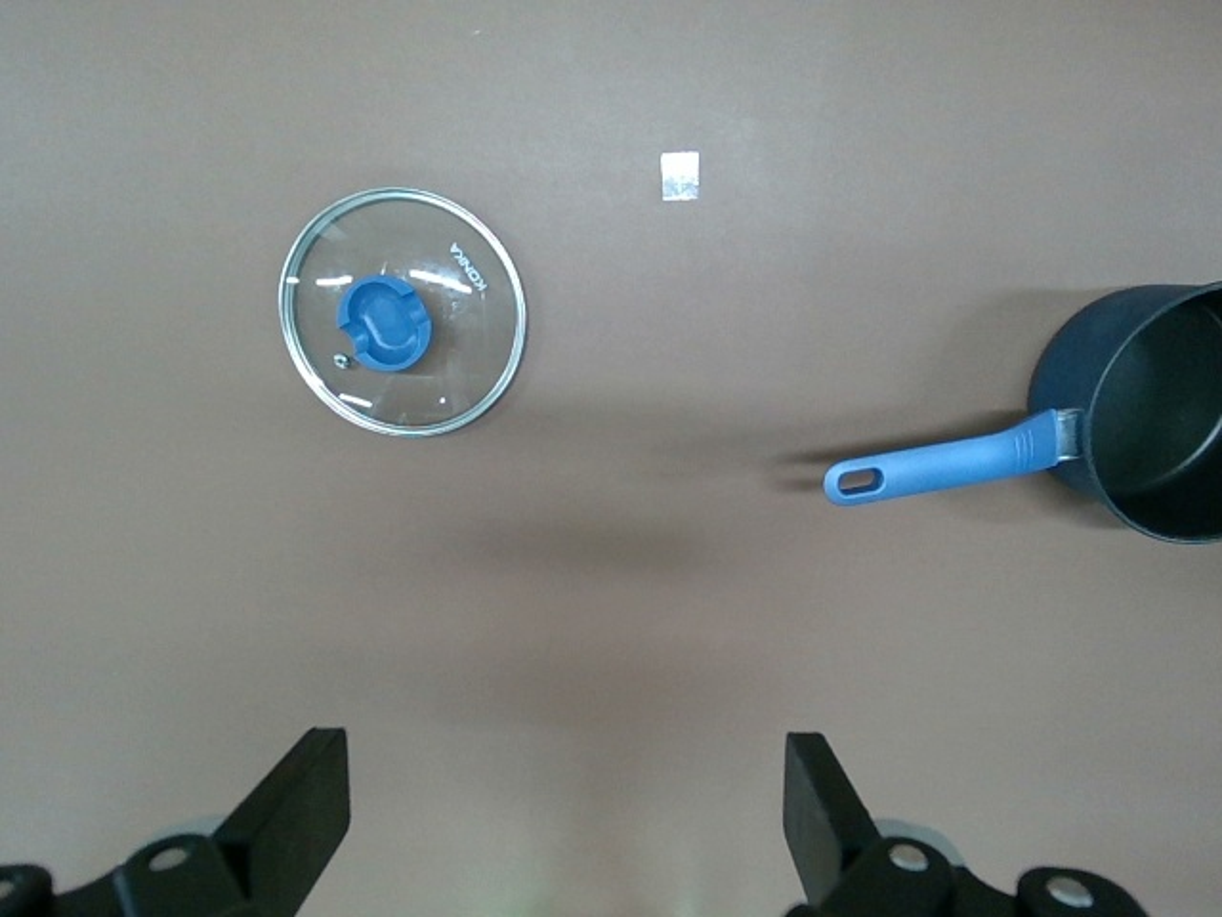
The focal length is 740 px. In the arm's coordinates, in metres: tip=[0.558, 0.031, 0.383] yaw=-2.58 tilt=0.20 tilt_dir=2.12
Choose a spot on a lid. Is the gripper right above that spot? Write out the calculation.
Lid: at (401, 291)
Going straight down, the gripper lands at: (603, 396)
Offset right in the picture ≈ -0.124 m
Offset up in the picture ≈ 0.081 m
Picture right, in the arm's axes = (cos(yaw), sin(yaw)) = (cos(-2.58), sin(-2.58)) = (-0.846, -0.533)
Picture up, in the arm's axes = (-sin(yaw), cos(yaw)) = (0.533, -0.846)
Move = offset right × picture right + offset up × picture up = -0.124 × (-0.846, -0.533) + 0.081 × (0.533, -0.846) = (0.148, -0.002) m
Target = tip + move = (0.558, 0.031) + (0.148, -0.002) = (0.706, 0.029) m
Distance to move = √(0.148² + (-0.002)²) = 0.148 m
Lined up (within 0.02 m)? 0.148 ≥ 0.02, so no
